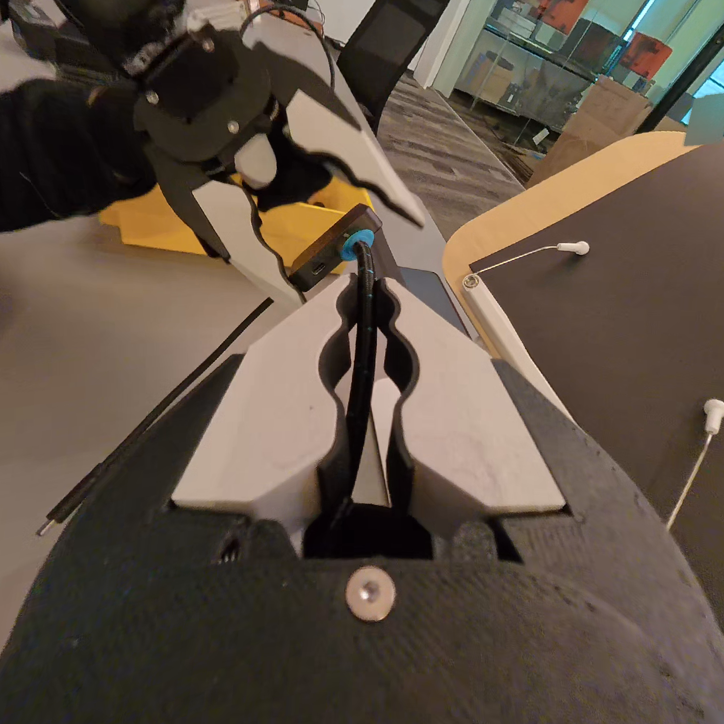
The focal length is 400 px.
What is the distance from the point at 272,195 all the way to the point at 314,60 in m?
1.33

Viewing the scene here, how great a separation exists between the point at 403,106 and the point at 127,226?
4106mm

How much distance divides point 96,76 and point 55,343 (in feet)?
1.67

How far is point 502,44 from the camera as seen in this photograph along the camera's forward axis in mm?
4177

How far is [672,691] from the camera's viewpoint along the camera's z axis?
46 millimetres

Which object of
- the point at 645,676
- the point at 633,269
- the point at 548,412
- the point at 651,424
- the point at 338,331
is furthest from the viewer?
the point at 633,269

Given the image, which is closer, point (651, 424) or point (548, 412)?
point (548, 412)

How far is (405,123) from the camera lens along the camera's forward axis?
11.013 feet

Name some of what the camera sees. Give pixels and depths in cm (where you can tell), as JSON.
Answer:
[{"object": "thin black cable", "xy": [161, 410]}, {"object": "white bracket", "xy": [490, 318], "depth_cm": 28.9}, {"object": "black chair", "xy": [387, 34], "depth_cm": 139.6}, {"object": "switch", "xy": [336, 251], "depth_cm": 20.3}, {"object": "dark mat", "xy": [691, 333], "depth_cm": 25.4}]

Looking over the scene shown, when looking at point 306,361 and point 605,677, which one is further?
point 306,361

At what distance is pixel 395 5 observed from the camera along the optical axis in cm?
139.6

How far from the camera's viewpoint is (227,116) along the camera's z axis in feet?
0.66

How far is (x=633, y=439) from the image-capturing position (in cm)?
24.3

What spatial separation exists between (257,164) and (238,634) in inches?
9.57

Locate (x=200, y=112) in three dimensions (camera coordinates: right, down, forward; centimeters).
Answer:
(-8.6, -13.4, 20.0)

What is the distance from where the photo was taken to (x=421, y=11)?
1281 millimetres

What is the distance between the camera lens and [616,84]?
2629 millimetres

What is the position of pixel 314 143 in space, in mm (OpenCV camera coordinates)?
(-27, -123, 211)
